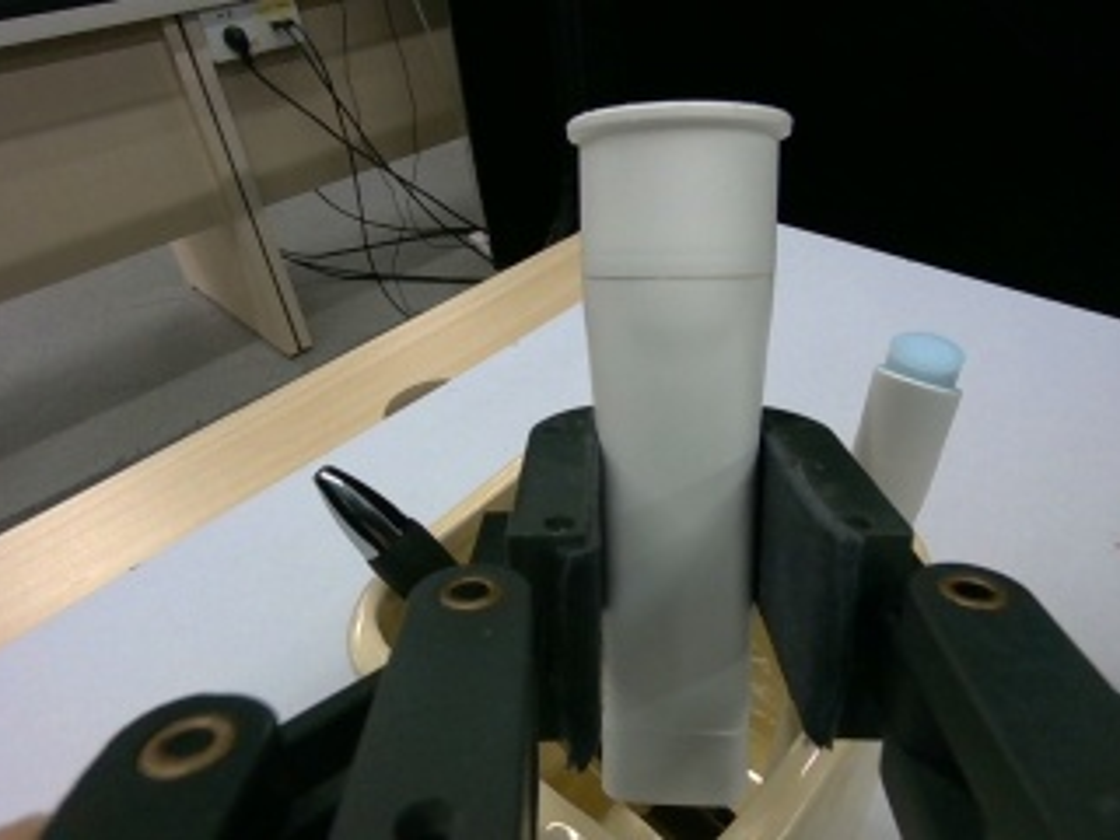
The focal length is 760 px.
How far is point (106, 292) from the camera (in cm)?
205.6
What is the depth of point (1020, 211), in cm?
86.1
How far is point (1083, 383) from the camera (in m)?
0.350
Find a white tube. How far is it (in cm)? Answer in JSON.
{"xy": [915, 393], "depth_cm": 10.5}
